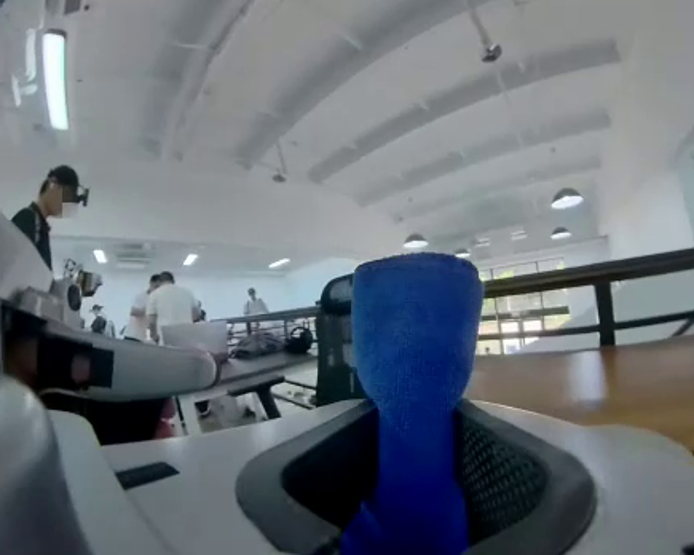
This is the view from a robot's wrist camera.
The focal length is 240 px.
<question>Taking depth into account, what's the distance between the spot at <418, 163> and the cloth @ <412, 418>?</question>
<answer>About 4.882 meters, straight-line.</answer>
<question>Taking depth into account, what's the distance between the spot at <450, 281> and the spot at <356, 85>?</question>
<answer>About 3.472 meters, straight-line.</answer>
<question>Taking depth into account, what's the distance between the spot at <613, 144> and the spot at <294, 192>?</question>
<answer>About 5.979 meters, straight-line.</answer>
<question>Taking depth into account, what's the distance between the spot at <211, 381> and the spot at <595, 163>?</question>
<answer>About 6.328 meters, straight-line.</answer>
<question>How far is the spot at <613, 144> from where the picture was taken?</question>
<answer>Around 2.109 meters.</answer>
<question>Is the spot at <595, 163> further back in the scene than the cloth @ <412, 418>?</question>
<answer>yes</answer>
